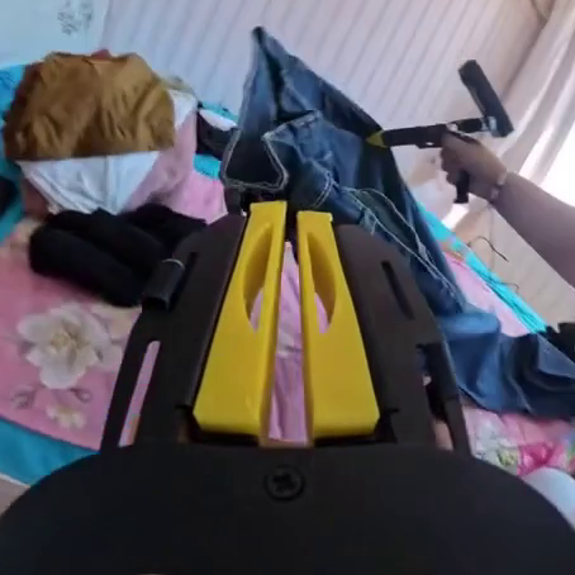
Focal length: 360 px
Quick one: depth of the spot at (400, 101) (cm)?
approximately 200.8 cm
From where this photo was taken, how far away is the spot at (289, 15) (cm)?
approximately 158.3 cm
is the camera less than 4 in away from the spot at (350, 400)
yes
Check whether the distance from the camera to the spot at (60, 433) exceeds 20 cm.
yes
